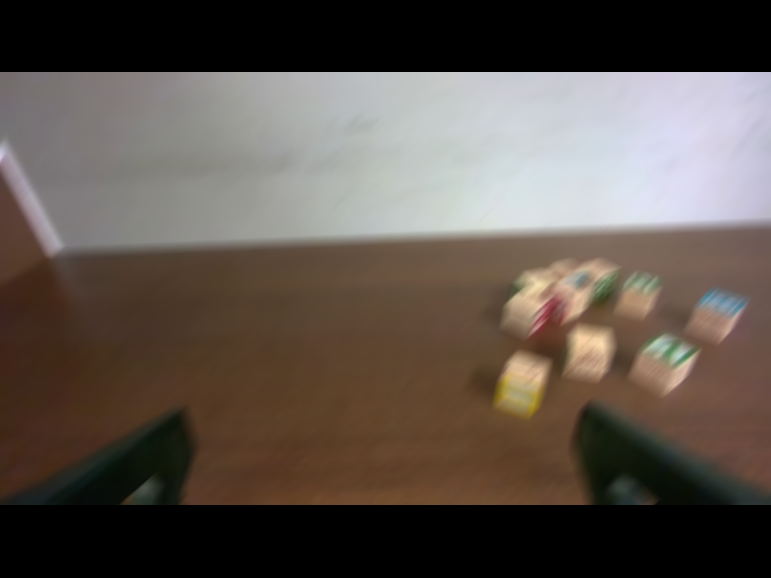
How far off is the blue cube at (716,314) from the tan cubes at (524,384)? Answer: 233 millimeters
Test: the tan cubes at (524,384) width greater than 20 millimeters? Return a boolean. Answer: true
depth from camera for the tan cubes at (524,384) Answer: 303 millimeters
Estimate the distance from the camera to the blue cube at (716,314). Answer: 377 millimeters
